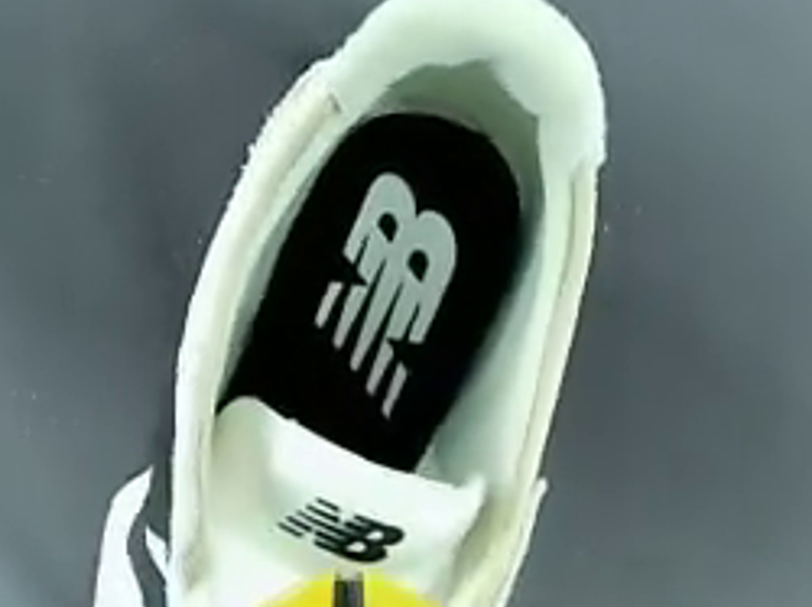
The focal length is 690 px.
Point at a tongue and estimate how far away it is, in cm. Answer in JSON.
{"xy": [297, 507], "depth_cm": 12.3}
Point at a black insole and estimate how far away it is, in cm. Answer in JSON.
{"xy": [397, 261], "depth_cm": 18.0}
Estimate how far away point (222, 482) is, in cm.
12.6
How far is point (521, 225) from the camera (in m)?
0.168
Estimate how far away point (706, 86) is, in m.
0.216
